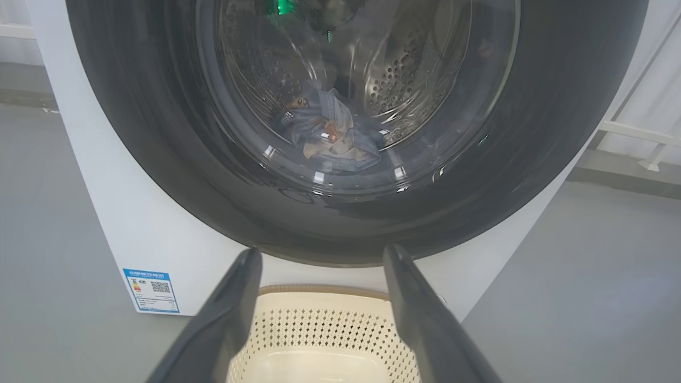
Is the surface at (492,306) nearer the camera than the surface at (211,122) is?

No

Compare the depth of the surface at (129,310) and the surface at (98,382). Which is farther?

The surface at (129,310)

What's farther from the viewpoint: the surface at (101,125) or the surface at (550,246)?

The surface at (550,246)

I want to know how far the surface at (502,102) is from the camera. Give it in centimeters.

~31.0 centimeters

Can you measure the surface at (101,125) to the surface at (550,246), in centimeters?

~104.2 centimeters

